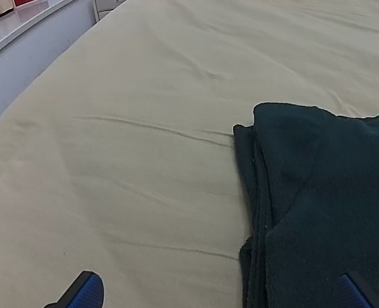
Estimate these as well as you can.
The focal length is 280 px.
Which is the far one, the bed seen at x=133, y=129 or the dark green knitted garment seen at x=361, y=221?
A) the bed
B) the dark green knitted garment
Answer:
A
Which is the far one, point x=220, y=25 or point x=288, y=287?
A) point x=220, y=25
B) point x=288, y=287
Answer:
A
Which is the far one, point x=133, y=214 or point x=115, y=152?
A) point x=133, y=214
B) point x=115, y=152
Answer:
B
